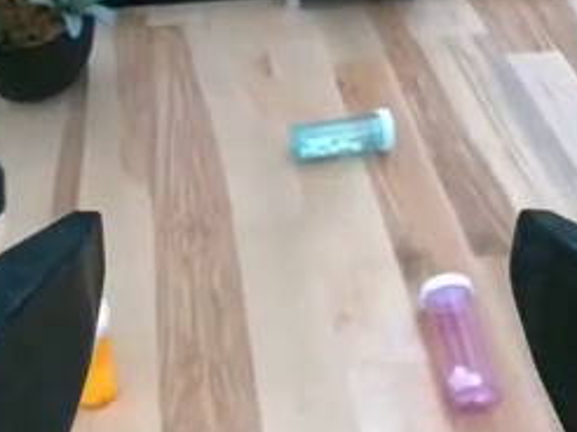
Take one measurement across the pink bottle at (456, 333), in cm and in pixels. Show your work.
Actual size ≈ 6.4 cm
Endpoints: (441, 274), (477, 408)
Size in the image = sqrt((477 - 441)^2 + (408 - 274)^2) = 139 px
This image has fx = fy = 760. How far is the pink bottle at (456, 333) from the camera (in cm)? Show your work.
Depth = focal length * actual size / size in the image = 760 * 6.4 / 139 = 35.0 cm
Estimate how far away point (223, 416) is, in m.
0.353
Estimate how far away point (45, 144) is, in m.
0.502
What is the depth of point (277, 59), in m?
0.569
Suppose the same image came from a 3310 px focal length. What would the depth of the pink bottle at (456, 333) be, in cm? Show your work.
Depth = focal length * actual size / size in the image = 3310 * 6.4 / 139 = 152.4 cm
